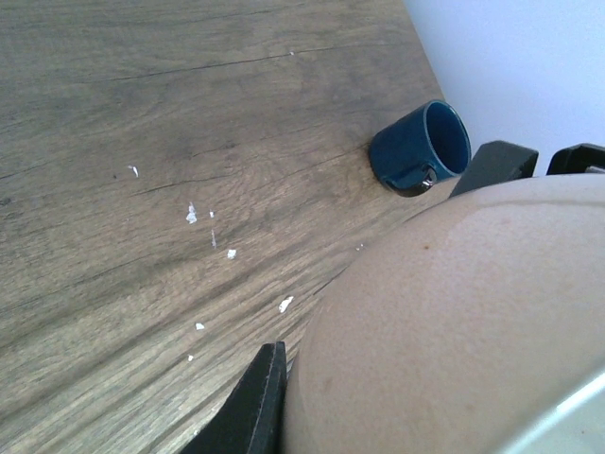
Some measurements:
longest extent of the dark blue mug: 11.7cm.
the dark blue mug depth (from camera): 38.8cm.
